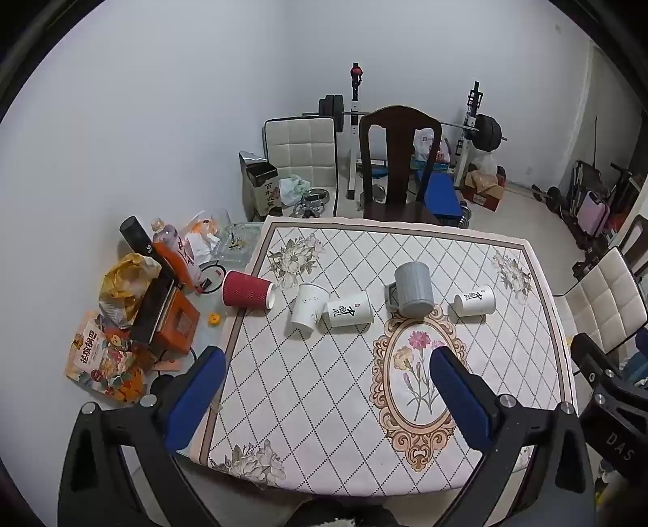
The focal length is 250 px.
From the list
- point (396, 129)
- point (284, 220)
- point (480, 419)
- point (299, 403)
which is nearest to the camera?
point (480, 419)

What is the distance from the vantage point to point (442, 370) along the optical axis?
0.097 m

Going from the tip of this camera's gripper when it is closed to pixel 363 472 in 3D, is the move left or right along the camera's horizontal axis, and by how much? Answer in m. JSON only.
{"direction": "right", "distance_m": 0.070}

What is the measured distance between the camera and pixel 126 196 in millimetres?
444

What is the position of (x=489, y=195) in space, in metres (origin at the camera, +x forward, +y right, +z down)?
(1.777, 1.458, -0.706)

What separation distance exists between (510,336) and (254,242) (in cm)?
73.5

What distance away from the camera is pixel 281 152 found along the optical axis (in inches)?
49.98

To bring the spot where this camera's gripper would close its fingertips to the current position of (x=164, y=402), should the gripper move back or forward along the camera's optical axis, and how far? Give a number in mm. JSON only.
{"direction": "back", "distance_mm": 65}

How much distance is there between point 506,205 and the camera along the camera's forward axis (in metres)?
1.928

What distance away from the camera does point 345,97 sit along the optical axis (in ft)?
5.473

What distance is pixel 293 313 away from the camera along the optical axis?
50.7 centimetres

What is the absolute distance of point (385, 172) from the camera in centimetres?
216.4

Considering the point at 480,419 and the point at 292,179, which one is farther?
the point at 292,179

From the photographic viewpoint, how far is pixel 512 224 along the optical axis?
1.757 m

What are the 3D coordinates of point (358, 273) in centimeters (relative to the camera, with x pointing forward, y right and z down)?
(61.4, 8.3, -0.5)

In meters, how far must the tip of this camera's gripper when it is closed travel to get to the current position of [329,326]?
0.409

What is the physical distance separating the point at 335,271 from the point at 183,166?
22.90 inches

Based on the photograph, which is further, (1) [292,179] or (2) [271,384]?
(1) [292,179]

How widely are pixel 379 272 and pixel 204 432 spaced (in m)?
0.547

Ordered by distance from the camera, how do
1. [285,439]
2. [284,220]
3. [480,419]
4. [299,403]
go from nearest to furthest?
[480,419] < [285,439] < [299,403] < [284,220]

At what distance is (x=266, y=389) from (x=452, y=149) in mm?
2424

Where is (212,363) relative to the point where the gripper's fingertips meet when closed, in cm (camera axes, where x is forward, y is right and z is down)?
(-3.4, -4.9, 0.4)

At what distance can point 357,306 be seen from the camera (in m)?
0.488

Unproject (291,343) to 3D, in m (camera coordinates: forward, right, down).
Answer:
(0.511, -0.072, 0.144)

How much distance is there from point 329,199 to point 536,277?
1.052m

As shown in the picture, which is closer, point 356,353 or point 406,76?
point 356,353

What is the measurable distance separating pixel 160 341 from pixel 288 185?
1004mm
